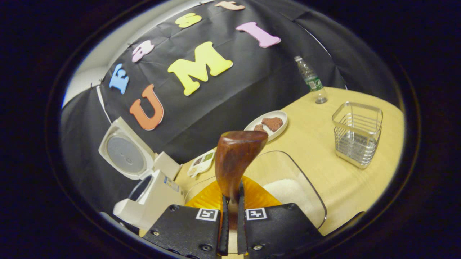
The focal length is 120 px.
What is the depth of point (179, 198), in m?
0.259
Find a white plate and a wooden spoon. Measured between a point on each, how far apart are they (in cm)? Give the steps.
White plate: pixel (276, 113), depth ≈ 48.4 cm
Wooden spoon: pixel (240, 144), depth ≈ 6.8 cm
Difference across the image ≈ 22.1 cm
Depth difference = 48.4 - 6.8 = 41.6 cm
Total distance = √(difference across the image² + depth difference²) = √(22.1² + 41.6²) = 47.1 cm
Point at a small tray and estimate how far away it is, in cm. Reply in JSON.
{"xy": [200, 164], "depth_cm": 50.2}
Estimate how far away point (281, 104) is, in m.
0.618
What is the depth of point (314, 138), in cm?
25.5
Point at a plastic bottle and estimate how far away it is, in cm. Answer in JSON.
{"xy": [309, 76], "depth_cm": 30.0}
